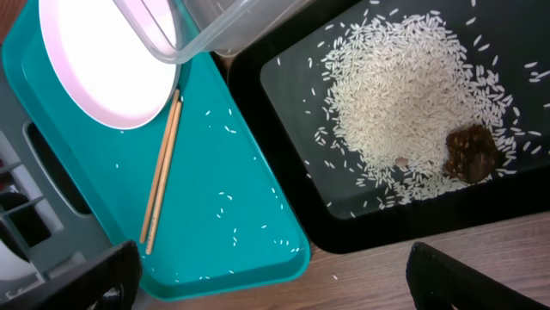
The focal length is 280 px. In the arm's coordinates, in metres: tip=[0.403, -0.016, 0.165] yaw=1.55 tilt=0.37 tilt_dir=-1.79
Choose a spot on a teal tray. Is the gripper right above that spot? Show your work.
Teal tray: at (107, 156)
Spot straight below the gripper: (342, 131)
Offset right in the picture ≈ -0.302 m
Offset up in the picture ≈ -0.066 m
Picture right, in the arm's axes = (cos(yaw), sin(yaw)) = (cos(1.55), sin(1.55)) = (0.021, 1.000)
Picture up, in the arm's axes = (-sin(yaw), cos(yaw)) = (-1.000, 0.021)
Move = offset right × picture right + offset up × picture up = -0.302 × (0.021, 1.000) + (-0.066) × (-1.000, 0.021) = (0.060, -0.303) m
New position = tip + move = (0.403, -0.016) + (0.060, -0.303) = (0.463, -0.319) m
Length of the move = √(0.060² + (-0.303)²) = 0.309 m
Lined up (within 0.02 m)? 0.309 ≥ 0.02, so no
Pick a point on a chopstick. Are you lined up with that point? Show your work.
Chopstick: at (176, 93)
Spot straight below the gripper: (342, 131)
Offset right in the picture ≈ -0.171 m
Offset up in the picture ≈ 0.023 m
Picture right, in the arm's axes = (cos(yaw), sin(yaw)) = (cos(1.55), sin(1.55)) = (0.021, 1.000)
Picture up, in the arm's axes = (-sin(yaw), cos(yaw)) = (-1.000, 0.021)
Move = offset right × picture right + offset up × picture up = -0.171 × (0.021, 1.000) + 0.023 × (-1.000, 0.021) = (-0.027, -0.171) m
New position = tip + move = (0.403, -0.016) + (-0.027, -0.171) = (0.376, -0.187) m
Length of the move = √((-0.027)² + (-0.171)²) = 0.173 m
Lined up (within 0.02 m)? 0.173 ≥ 0.02, so no
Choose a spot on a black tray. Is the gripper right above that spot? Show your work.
Black tray: at (503, 199)
Spot straight below the gripper: (342, 131)
Offset right in the picture ≈ 0.124 m
Offset up in the picture ≈ -0.037 m
Picture right, in the arm's axes = (cos(yaw), sin(yaw)) = (cos(1.55), sin(1.55)) = (0.021, 1.000)
Picture up, in the arm's axes = (-sin(yaw), cos(yaw)) = (-1.000, 0.021)
Move = offset right × picture right + offset up × picture up = 0.124 × (0.021, 1.000) + (-0.037) × (-1.000, 0.021) = (0.040, 0.123) m
New position = tip + move = (0.403, -0.016) + (0.040, 0.123) = (0.443, 0.107) m
Length of the move = √(0.040² + 0.123²) = 0.129 m
Lined up (within 0.02 m)? 0.129 ≥ 0.02, so no
